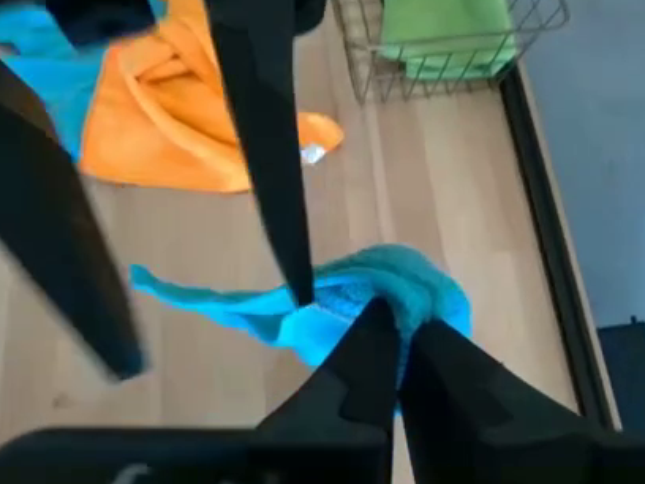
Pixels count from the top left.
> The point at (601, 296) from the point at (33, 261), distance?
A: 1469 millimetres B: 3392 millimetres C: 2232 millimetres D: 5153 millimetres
A
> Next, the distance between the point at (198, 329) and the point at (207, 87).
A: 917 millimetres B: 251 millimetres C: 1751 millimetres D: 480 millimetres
B
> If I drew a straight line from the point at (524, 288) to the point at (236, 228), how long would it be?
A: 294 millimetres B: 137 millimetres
A
